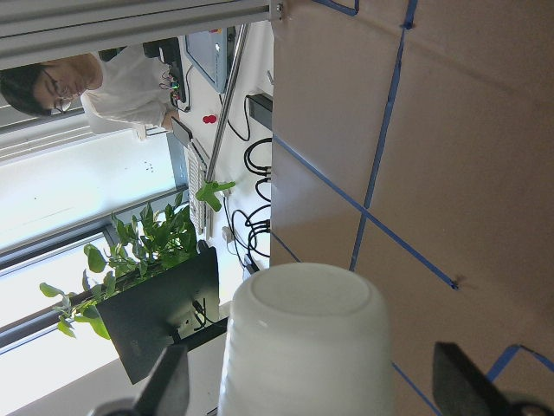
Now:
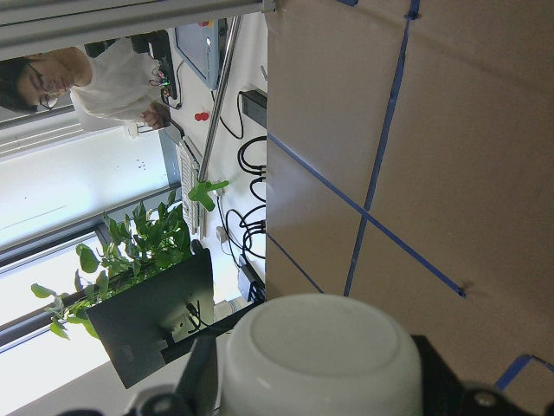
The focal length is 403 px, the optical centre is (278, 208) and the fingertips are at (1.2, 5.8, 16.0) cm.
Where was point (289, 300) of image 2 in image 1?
[284, 267]
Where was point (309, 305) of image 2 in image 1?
[300, 271]
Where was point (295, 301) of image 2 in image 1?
[289, 268]
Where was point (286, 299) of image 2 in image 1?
[282, 266]
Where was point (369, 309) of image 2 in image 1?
[349, 274]
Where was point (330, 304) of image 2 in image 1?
[317, 271]
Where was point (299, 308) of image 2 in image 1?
[292, 272]
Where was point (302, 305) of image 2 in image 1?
[295, 271]
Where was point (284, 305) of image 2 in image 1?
[280, 270]
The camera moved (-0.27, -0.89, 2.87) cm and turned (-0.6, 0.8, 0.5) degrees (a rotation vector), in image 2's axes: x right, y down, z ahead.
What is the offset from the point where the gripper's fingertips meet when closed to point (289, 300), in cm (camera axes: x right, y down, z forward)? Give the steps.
Same point in image 1: (284, 267)
Lens distortion: small
Corrected for the turn = (284, 267) rotated by (0.6, -0.8, -0.5) degrees = (279, 263)
Parallax in y = 263 - 300 = -37 px
Pixels from centre = 263 - 208 = 55 px
Depth = (focal length * move down - pixels from centre * move ahead) / parallax = (403 * (-0.89) - 55 * 2.87) / (-37) = (-358.67 - 157.85) / (-37) = -516.52 / (-37) = 14.0 cm
Right of the camera = (x - centre x) * depth / focal length = (289 - 278) * 14.0 / 403 = 0.4 cm
Down from the camera = (y - centre y) * depth / focal length = (300 - 208) * 14.0 / 403 = 3.2 cm
From the fingertips = (right, down, depth) - fingertips = (0.4, 3.2, 14.0) - (1.2, 5.8, 16.0) = (-0.8, -2.6, -2.0) cm
If I closed now, would that point be between the fingertips? no
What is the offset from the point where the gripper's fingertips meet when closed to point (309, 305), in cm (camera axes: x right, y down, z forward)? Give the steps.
Same point in image 1: (300, 271)
Lens distortion: small
Corrected for the turn = (300, 271) rotated by (0.6, -0.8, -0.5) degrees = (295, 266)
Parallax in y = 266 - 305 = -39 px
Pixels from centre = 266 - 208 = 58 px
Depth = (focal length * move down - pixels from centre * move ahead) / parallax = (403 * (-0.89) - 58 * 2.87) / (-39) = (-358.67 - 166.46) / (-39) = -525.13 / (-39) = 13.5 cm
Right of the camera = (x - centre x) * depth / focal length = (309 - 278) * 13.5 / 403 = 1.0 cm
Down from the camera = (y - centre y) * depth / focal length = (305 - 208) * 13.5 / 403 = 3.2 cm
From the fingertips = (right, down, depth) - fingertips = (1.0, 3.2, 13.5) - (1.2, 5.8, 16.0) = (-0.2, -2.6, -2.5) cm
If I closed now, would that point be between the fingertips? no
